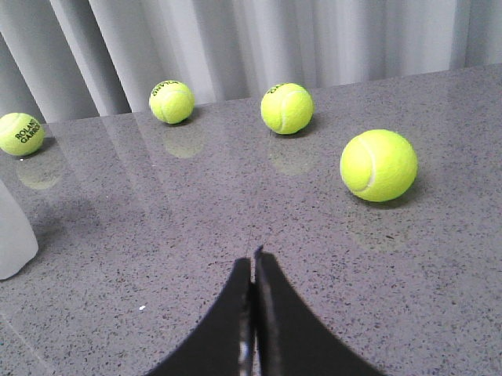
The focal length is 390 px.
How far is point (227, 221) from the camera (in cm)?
38.6
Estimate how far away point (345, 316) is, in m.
0.272
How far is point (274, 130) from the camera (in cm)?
50.5
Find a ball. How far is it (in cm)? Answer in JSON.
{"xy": [379, 164], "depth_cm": 33.2}
